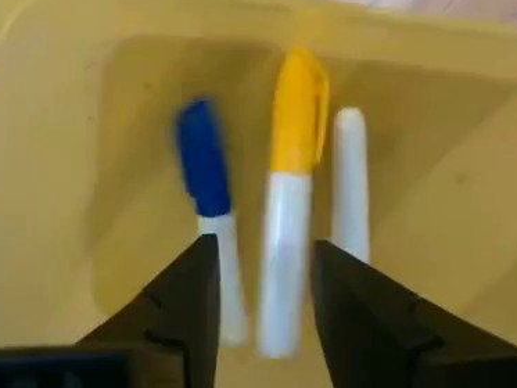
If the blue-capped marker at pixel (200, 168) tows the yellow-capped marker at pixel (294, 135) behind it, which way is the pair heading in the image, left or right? left
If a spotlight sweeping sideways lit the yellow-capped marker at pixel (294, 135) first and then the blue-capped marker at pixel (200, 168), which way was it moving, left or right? left
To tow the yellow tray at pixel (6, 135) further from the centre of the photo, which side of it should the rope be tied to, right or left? left
